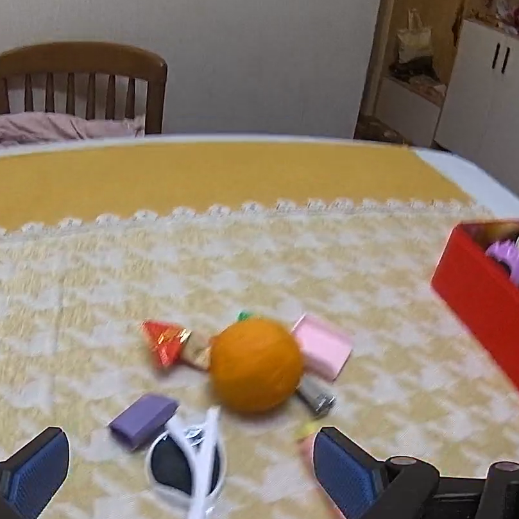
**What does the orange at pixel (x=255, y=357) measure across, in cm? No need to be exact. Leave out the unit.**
5

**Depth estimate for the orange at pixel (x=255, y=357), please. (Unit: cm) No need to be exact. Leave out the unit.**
25

